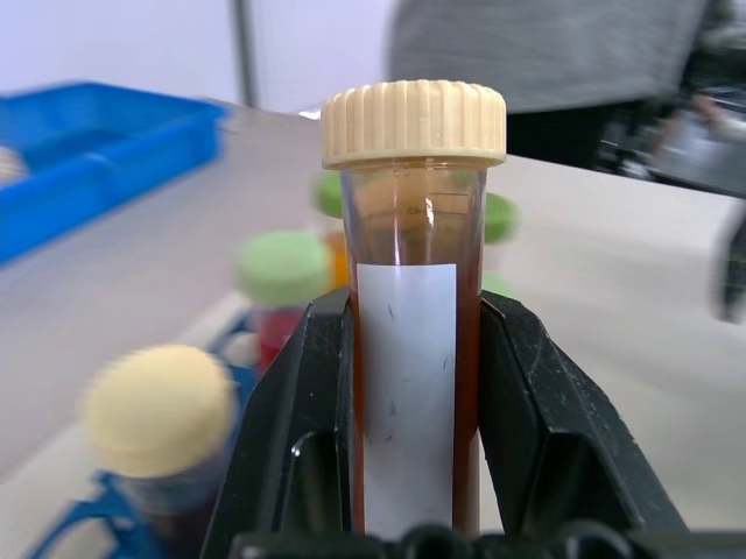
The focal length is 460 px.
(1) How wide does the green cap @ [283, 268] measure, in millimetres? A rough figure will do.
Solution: 36 millimeters
